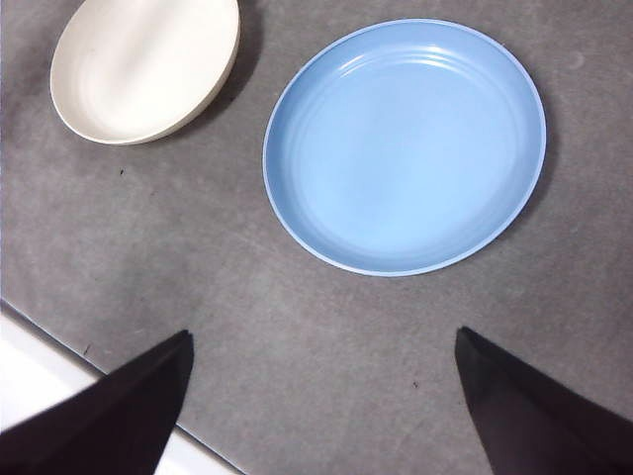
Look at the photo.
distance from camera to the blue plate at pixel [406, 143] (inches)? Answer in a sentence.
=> The blue plate at pixel [406, 143] is at a depth of 13.3 inches.
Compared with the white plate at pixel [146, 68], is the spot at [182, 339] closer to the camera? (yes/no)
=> yes
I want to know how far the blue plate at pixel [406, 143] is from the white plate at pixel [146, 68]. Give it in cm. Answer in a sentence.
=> The estimated distance from the white plate at pixel [146, 68] to the blue plate at pixel [406, 143] is 25.6 centimeters.
